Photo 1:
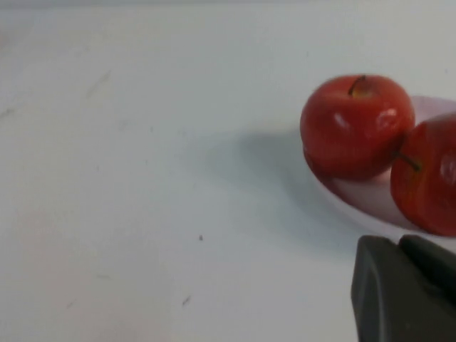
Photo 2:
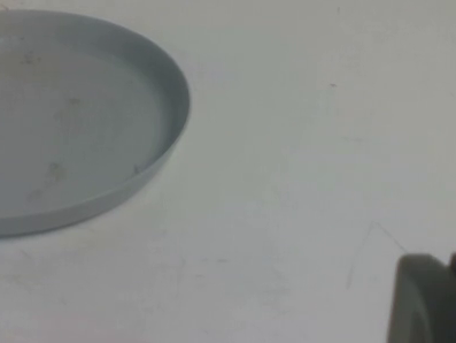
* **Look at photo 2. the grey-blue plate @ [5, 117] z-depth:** 35.5 cm
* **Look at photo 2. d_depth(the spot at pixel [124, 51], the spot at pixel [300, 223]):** 8.4 cm
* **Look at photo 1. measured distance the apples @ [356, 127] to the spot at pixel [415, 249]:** 19.6 cm
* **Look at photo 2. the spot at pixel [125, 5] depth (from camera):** 46.3 cm
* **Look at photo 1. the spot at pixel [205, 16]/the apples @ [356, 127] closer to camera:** the apples @ [356, 127]
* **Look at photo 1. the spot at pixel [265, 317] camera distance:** 24.0 cm
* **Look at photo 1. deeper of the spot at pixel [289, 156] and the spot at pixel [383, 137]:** the spot at pixel [289, 156]
